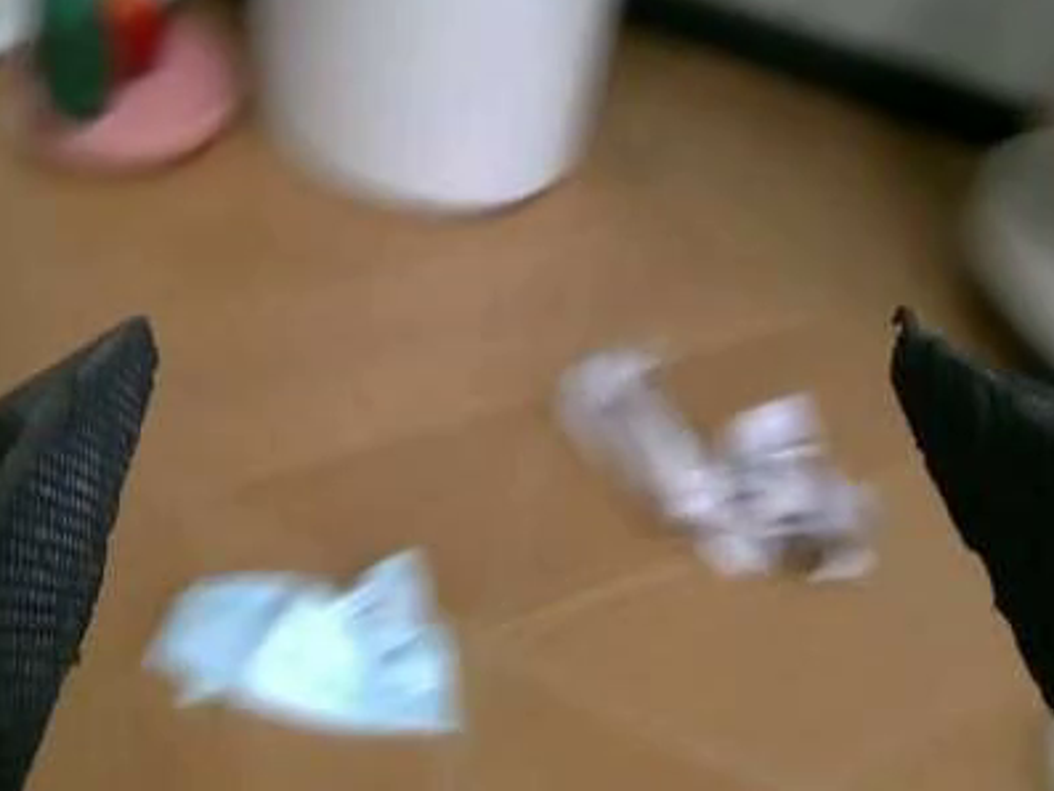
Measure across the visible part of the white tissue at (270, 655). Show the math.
Physical size ~ 17.6 cm
Edges: (152, 667), (451, 639)
Size in the image = sqrt((451 - 152)**2 + (667 - 639)**2) = 300 px
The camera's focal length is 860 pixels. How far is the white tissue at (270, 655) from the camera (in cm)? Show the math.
Depth = focal length * physical size / size in the image = 860 * 17.6 / 300 = 50.5 cm
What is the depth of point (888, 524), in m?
0.65
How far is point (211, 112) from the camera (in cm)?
84.1
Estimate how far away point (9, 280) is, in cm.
67.9
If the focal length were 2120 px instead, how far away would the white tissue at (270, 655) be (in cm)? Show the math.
Depth = focal length * physical size / size in the image = 2120 * 17.6 / 300 = 124.4 cm
